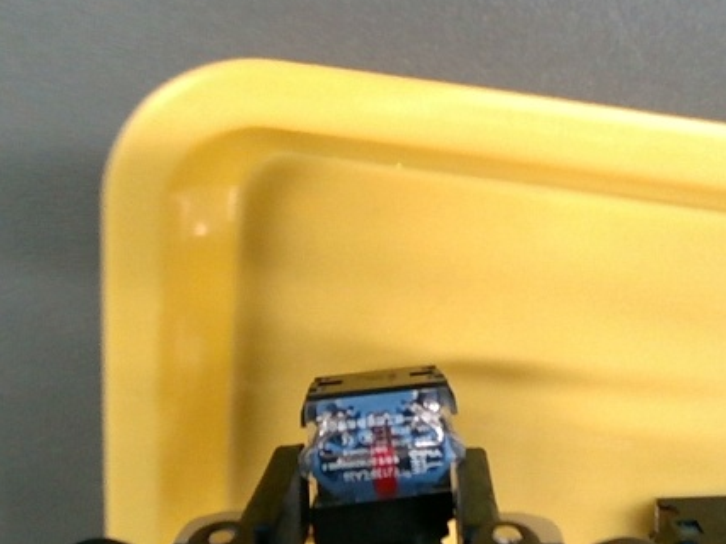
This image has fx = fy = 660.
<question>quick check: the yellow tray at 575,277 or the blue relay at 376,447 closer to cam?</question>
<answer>blue relay</answer>
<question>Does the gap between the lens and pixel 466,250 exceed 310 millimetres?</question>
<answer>No</answer>
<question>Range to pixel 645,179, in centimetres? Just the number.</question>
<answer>15</answer>
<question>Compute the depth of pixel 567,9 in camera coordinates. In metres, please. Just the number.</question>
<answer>0.16</answer>
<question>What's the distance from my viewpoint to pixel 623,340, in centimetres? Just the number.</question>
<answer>18</answer>
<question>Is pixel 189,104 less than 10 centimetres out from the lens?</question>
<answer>No</answer>
